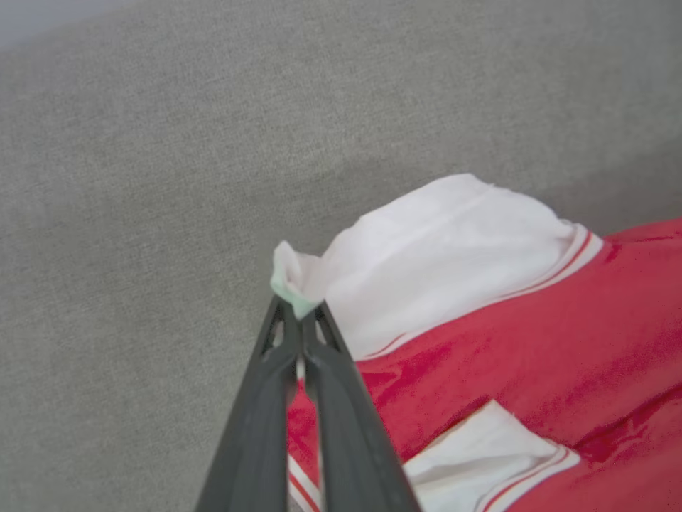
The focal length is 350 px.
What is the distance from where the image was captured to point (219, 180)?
0.738 feet

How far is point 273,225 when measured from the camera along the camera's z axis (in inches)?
9.03

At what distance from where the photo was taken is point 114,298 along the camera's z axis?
0.208 m

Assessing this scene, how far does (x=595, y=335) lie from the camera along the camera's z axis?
20.8 centimetres

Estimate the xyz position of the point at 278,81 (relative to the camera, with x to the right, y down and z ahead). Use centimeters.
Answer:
(-4.2, -11.9, 22.9)

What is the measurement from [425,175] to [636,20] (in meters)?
0.215

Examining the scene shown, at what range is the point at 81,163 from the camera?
0.201 meters

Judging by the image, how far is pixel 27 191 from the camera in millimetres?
195

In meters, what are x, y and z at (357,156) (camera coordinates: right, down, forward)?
(0.011, -0.068, 0.238)

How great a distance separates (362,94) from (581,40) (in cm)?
17.3

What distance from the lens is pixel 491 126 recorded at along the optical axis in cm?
25.1

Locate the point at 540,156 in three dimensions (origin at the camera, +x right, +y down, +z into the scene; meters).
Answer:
(0.136, -0.069, 0.251)

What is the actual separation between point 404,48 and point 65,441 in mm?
346

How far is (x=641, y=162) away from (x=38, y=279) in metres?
0.414

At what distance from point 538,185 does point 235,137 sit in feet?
0.680

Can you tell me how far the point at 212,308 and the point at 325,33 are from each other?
198 mm

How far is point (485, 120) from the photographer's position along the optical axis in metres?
0.251

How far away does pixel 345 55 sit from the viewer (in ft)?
0.768
